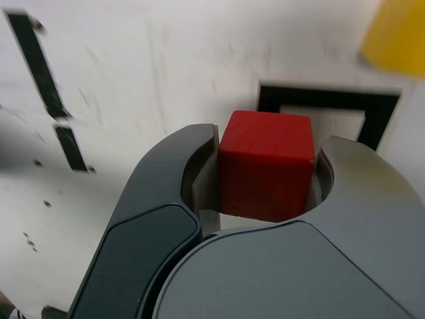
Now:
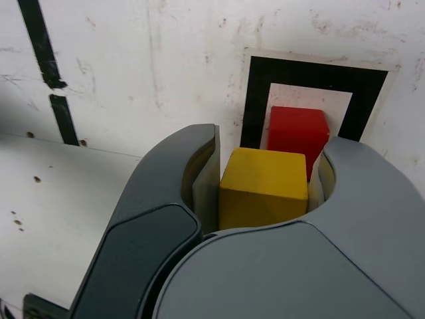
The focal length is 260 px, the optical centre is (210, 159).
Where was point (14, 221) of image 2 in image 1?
[28, 242]
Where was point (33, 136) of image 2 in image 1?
[41, 165]
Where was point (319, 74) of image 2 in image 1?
[329, 97]
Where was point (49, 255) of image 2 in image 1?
[64, 272]
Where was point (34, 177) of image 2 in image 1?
[44, 202]
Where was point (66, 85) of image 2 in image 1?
[71, 117]
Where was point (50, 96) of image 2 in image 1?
[55, 127]
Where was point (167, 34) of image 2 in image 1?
[171, 65]
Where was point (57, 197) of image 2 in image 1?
[68, 220]
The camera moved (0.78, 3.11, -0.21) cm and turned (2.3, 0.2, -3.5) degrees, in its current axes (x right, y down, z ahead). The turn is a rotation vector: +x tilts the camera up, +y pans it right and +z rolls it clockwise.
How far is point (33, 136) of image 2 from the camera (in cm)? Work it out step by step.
Match in image 1: (41, 165)
Lens distortion: small
Without the rotation = (41, 165) rotated by (-2.3, -0.2, 3.5) degrees = (39, 165)
Parallax in y = 165 - 136 = 29 px
Pixels from centre = 165 - 159 = 6 px
Depth = (focal length · move down - pixels from centre · move ahead) / parallax = (260 · 3.11 - 6 · (-0.21)) / 29 = (808.6 - (-1.26)) / 29 = 809.86 / 29 = 27.9 cm
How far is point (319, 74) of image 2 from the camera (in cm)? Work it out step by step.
Match in image 1: (329, 97)
Lens distortion: small
Without the rotation = (329, 97) rotated by (-2.3, -0.2, 3.5) degrees = (330, 115)
Parallax in y = 115 - 74 = 41 px
Pixels from centre = 115 - 159 = -44 px
Depth = (focal length · move down - pixels from centre · move ahead) / parallax = (260 · 3.11 - (-44) · (-0.21)) / 41 = (808.6 - 9.24) / 41 = 799.36 / 41 = 19.5 cm
